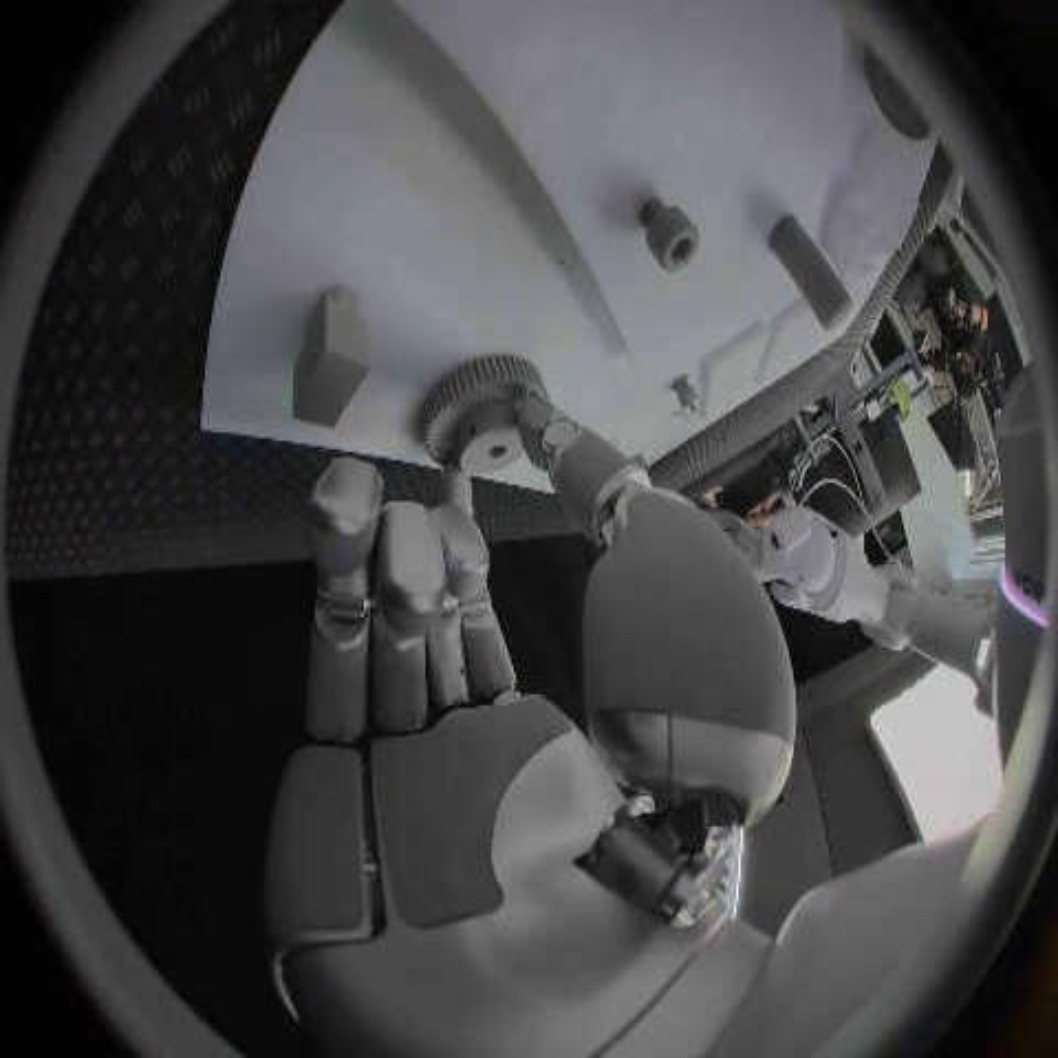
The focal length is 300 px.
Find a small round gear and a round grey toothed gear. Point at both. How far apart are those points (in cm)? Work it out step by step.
Small round gear: pixel (468, 419), depth ≈ 11.7 cm
Round grey toothed gear: pixel (501, 375), depth ≈ 10.8 cm
Difference across the image ≈ 1.8 cm
Depth difference = 11.7 − 10.8 = 0.9 cm
Distance = √(difference across the image² + depth difference²) = √(1.8² + 0.9²) = 2.0 cm
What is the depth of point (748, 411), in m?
0.324
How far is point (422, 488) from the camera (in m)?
0.183
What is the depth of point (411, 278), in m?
0.069
